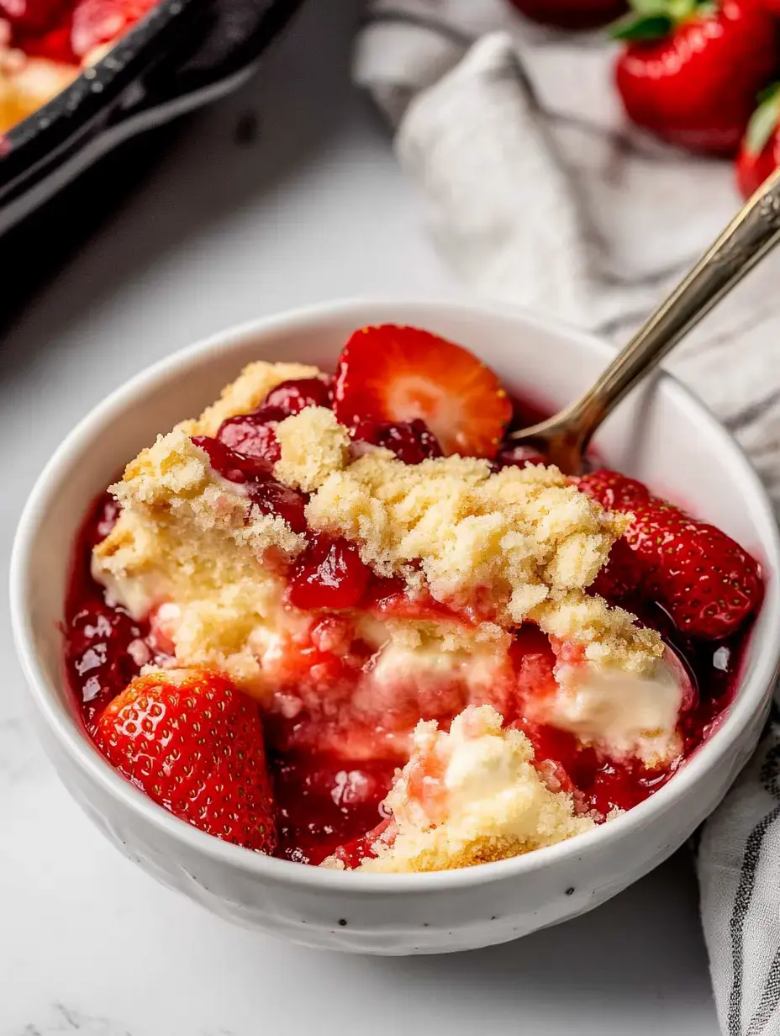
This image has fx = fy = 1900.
- depth of the fresh strawberry at (192, 753) (mm): 301
- the fresh strawberry at (192, 753) / the crumble crust piece at (471, 799) distance (mm): 45
- lens-to-crumble crust piece at (471, 799) distance (mm): 298
